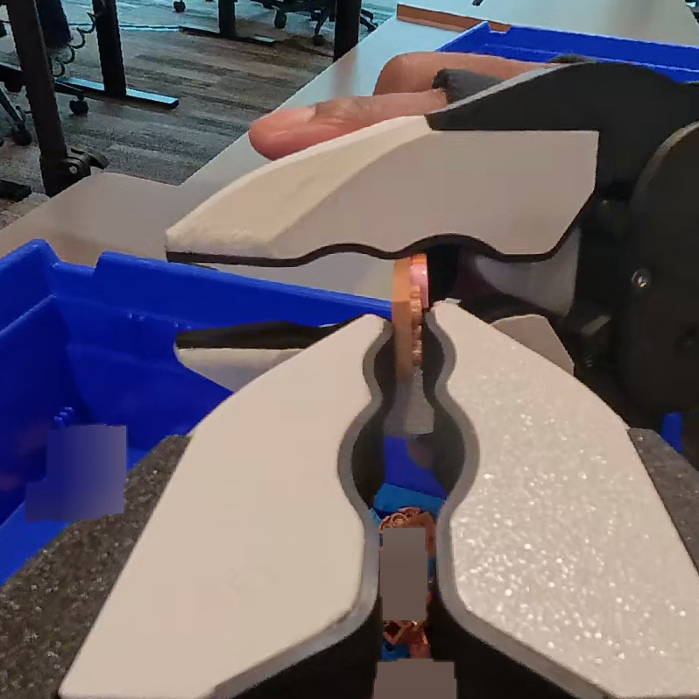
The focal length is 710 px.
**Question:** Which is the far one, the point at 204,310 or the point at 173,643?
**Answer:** point at 204,310

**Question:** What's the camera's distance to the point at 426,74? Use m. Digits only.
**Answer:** 0.176

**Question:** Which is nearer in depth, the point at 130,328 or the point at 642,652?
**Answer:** point at 642,652

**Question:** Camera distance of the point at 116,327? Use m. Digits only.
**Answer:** 0.334

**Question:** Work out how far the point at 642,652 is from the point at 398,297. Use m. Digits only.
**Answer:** 0.080

